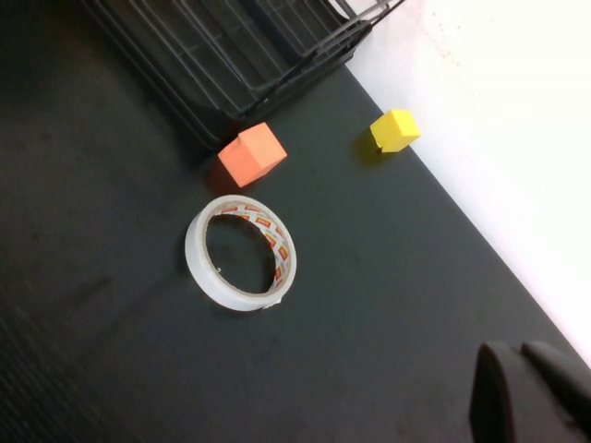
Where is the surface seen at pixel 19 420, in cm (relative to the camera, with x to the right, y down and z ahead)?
(-15.7, 10.7, 32.4)

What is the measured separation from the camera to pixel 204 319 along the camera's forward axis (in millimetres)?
430

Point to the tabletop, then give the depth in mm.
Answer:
(111, 351), 374 mm

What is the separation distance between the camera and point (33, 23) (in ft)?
1.46

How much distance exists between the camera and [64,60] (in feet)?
1.47

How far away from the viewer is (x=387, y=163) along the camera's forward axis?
0.67 meters

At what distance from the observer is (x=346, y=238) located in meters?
0.57

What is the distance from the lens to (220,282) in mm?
430

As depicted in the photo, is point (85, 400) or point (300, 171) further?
point (300, 171)

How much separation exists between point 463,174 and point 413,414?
33.9cm

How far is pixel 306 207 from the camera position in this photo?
555 millimetres

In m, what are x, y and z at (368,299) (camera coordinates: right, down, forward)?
(0.075, 0.065, 0.554)

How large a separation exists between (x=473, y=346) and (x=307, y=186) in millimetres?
262

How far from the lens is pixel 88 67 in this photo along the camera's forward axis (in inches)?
18.09

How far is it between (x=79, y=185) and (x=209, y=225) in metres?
0.11

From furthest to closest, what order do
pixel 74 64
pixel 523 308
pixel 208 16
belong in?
pixel 523 308 > pixel 208 16 > pixel 74 64

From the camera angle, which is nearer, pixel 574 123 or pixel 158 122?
pixel 158 122

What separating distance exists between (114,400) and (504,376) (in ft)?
1.03
